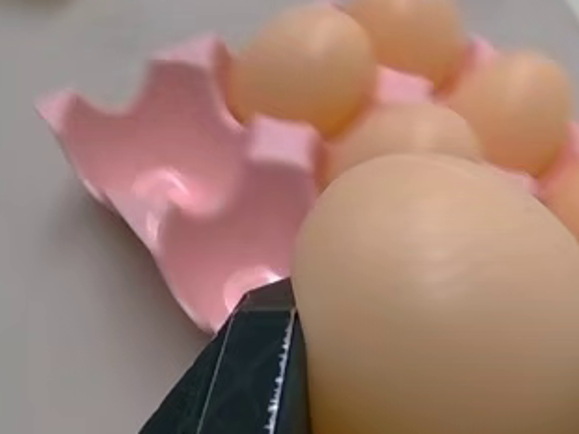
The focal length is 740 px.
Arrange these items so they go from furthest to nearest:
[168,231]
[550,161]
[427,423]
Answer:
[550,161] → [168,231] → [427,423]

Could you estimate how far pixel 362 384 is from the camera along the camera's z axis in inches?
3.03

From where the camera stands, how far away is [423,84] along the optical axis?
0.769 ft

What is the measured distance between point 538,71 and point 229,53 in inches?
3.80

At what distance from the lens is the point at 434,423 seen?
7.4 cm

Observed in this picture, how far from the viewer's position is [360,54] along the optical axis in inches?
8.82

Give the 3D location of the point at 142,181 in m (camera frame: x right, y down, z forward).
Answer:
(-0.041, -0.010, 0.216)

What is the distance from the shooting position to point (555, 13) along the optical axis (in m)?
0.334

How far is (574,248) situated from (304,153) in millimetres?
125

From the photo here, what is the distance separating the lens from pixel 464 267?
0.256 feet

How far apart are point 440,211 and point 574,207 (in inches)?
5.55

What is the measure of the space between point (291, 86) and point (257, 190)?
3.2cm

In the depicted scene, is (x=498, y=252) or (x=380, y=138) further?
(x=380, y=138)

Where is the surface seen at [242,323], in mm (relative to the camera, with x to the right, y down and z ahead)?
(-5, 12, 82)

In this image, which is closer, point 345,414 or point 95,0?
point 345,414

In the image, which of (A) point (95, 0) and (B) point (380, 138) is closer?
(B) point (380, 138)

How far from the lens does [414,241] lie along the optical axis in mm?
81

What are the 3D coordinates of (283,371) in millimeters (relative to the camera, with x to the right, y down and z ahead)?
(0, 15, 73)

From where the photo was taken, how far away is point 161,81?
0.221 metres

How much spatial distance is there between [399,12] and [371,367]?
183mm

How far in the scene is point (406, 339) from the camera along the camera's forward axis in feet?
0.249

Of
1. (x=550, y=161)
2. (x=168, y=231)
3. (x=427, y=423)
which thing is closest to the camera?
(x=427, y=423)

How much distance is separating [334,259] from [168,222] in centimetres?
11.1
